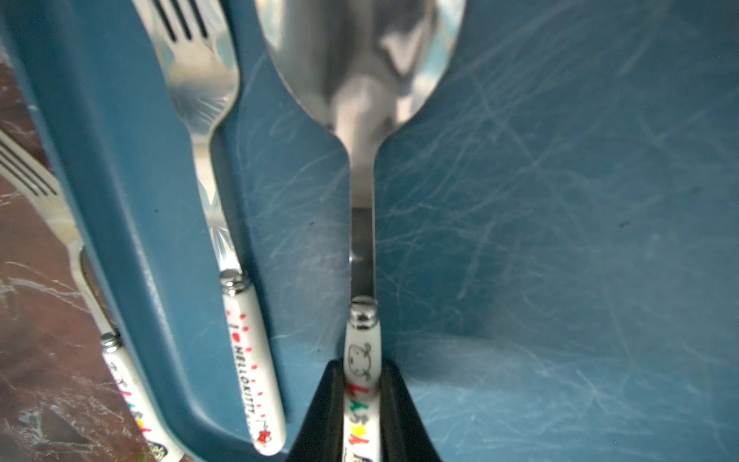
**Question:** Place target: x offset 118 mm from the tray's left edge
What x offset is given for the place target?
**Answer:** 118 mm

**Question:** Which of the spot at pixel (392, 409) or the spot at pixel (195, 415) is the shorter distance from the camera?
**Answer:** It's the spot at pixel (392, 409).

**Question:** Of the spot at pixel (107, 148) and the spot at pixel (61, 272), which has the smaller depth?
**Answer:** Looks like the spot at pixel (107, 148).

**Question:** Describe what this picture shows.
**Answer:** A gripper's dark fingers are at the white patterned handle of a metal spoon over a scratched blue tray, with one fork lying in the tray and another outside it on a brown marbled surface.

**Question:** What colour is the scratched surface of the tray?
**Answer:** The tray's surface is blue.

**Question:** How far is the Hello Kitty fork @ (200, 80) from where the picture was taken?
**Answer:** 65 mm, roughly.

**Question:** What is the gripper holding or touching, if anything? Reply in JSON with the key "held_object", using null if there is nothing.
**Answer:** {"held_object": "spoon"}

